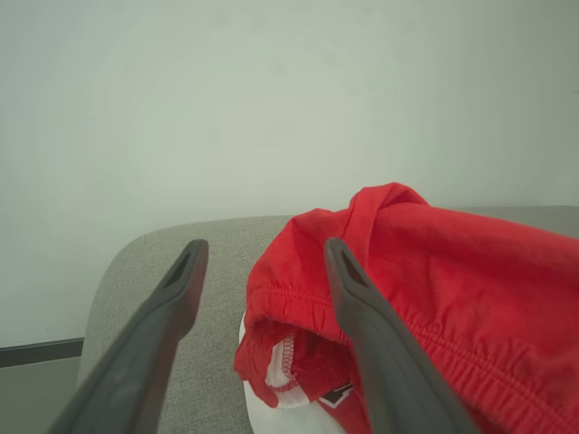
Q: Looking at this photo, what's the depth of the pale wall located at (x=132, y=120) in centimetres?
A: 36.1
Q: Looking at this photo, what's the depth of the spot at pixel (x=294, y=47) in centimetres?
A: 36.8
Q: Looking at this photo, what's the depth of the spot at pixel (x=228, y=314) in centimetres?
A: 24.0
Q: Looking at this photo, what's the depth of the spot at pixel (x=117, y=59) in centimetres?
A: 32.4
Q: Looking at this photo, what's the depth of the spot at pixel (x=75, y=260) in centimetres?
A: 43.5
Q: Looking at this photo, what's the depth of the spot at pixel (x=292, y=93) in centimetres?
A: 39.6
Q: For the spot at pixel (x=225, y=68) and the spot at pixel (x=258, y=149), whose distance to the camera is larger?
A: spot at pixel (x=258, y=149)
